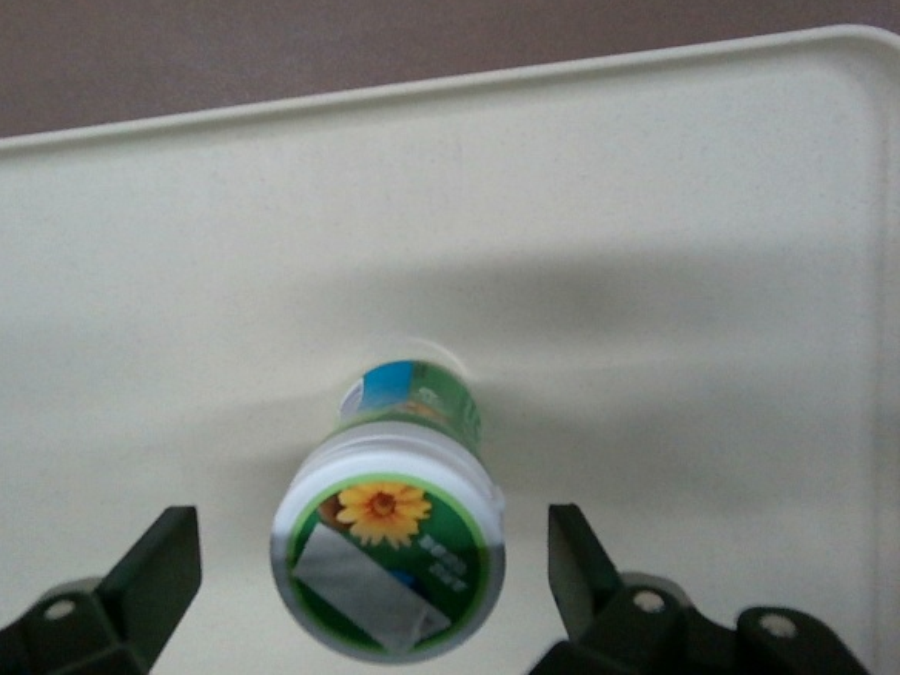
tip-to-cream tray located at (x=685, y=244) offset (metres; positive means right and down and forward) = +0.102, -0.068, +0.056
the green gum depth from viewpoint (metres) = 0.134
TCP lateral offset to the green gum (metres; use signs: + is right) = +0.004
